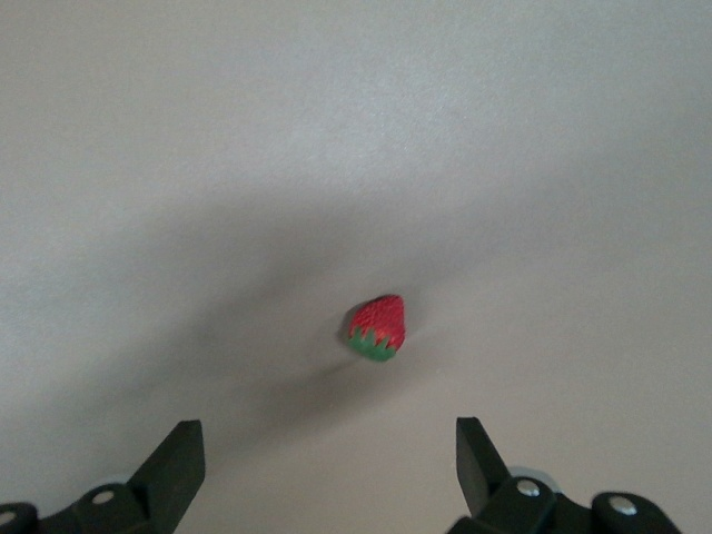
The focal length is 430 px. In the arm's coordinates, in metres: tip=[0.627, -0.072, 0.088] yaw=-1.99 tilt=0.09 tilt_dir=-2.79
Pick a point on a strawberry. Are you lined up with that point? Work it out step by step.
Strawberry: at (376, 330)
Where the gripper would land: (328, 339)
Offset right in the picture ~ 0.026 m
Offset up in the picture ~ 0.013 m
Picture right, in the arm's axes = (cos(yaw), sin(yaw)) = (cos(-1.99), sin(-1.99)) = (-0.407, -0.913)
Picture up, in the arm's axes = (-sin(yaw), cos(yaw)) = (0.913, -0.407)
Move = offset right * picture right + offset up * picture up = 0.026 * (-0.407, -0.913) + 0.013 * (0.913, -0.407) = (0.001, -0.029) m
New position = tip + move = (0.627, -0.072) + (0.001, -0.029) = (0.628, -0.101) m
Distance to move = sqrt(0.001**2 + (-0.029)**2) = 0.029 m
Lined up (within 0.02 m)? 0.029 >= 0.02, so no
